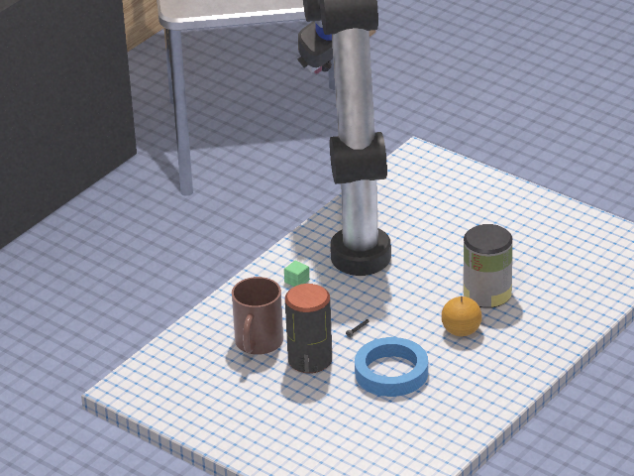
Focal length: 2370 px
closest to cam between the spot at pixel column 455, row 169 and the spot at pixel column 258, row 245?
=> the spot at pixel column 455, row 169
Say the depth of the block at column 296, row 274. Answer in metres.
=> around 3.63 m
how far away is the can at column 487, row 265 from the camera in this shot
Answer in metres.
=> around 3.54 m
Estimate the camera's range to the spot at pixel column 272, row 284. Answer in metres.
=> around 3.52 m
